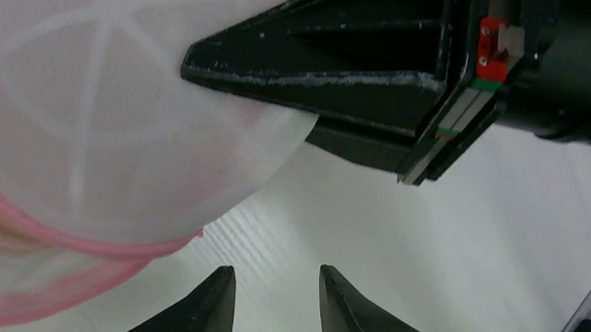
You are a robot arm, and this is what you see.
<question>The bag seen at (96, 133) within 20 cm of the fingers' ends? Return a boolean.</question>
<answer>True</answer>
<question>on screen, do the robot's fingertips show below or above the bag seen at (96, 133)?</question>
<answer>Below</answer>
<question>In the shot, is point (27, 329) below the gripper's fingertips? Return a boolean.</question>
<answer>True</answer>
